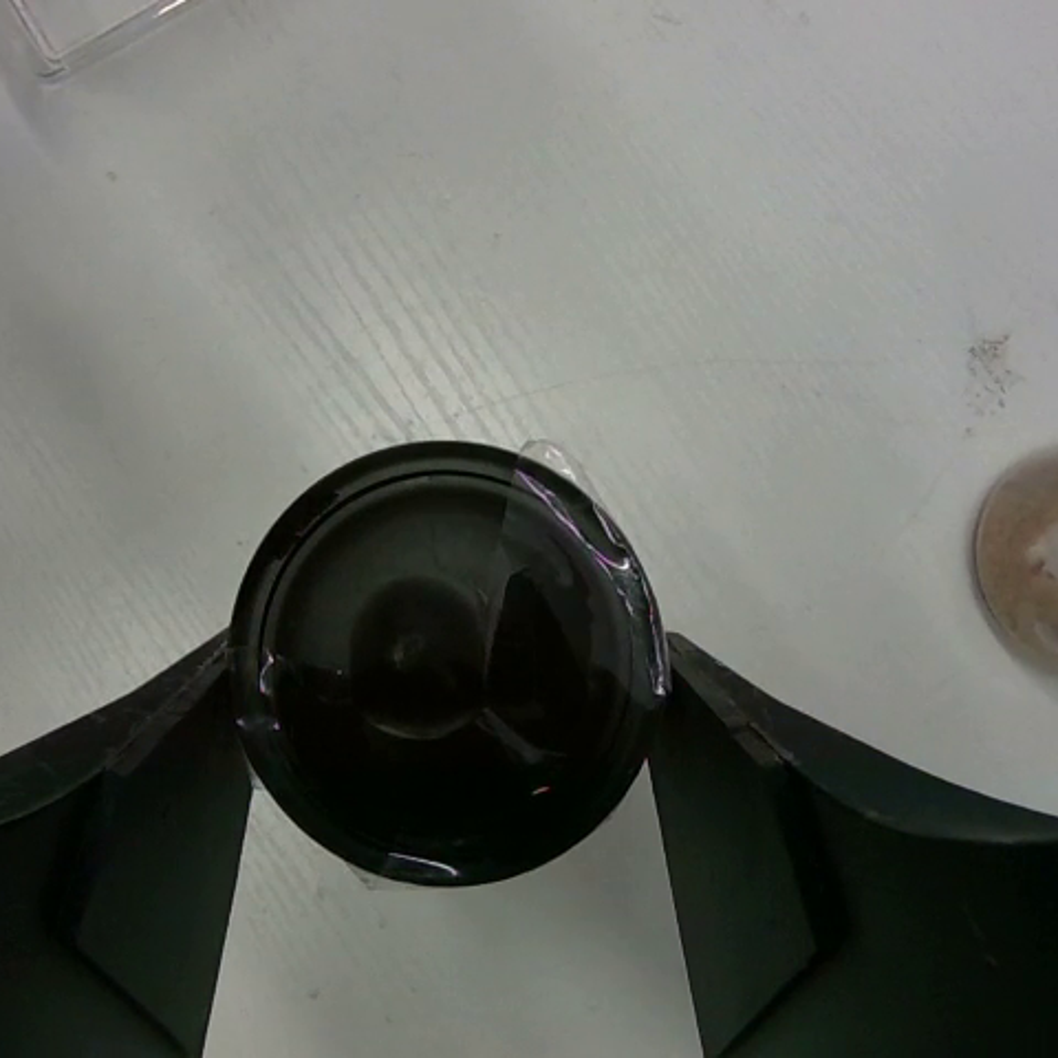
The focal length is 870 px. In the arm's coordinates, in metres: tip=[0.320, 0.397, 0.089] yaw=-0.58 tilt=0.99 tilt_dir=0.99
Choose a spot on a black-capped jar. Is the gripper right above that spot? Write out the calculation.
Black-capped jar: at (448, 662)
Spot straight below the gripper: (451, 647)
Gap right in the picture ≈ 0.000 m
Gap up in the picture ≈ -0.002 m
Picture right, in the arm's axes = (cos(yaw), sin(yaw)) = (cos(-0.58), sin(-0.58)) = (0.836, -0.548)
Picture up, in the arm's axes = (-sin(yaw), cos(yaw)) = (0.548, 0.836)
Move = gap right × picture right + gap up × picture up = 0.000 × (0.836, -0.548) + (-0.002) × (0.548, 0.836) = (-0.001, -0.002) m
New position = tip + move = (0.320, 0.397) + (-0.001, -0.002) = (0.319, 0.395) m
Distance to move = √((-0.001)² + (-0.002)²) = 0.002 m
Lined up (within 0.02 m)? 0.002 < 0.02, so yes
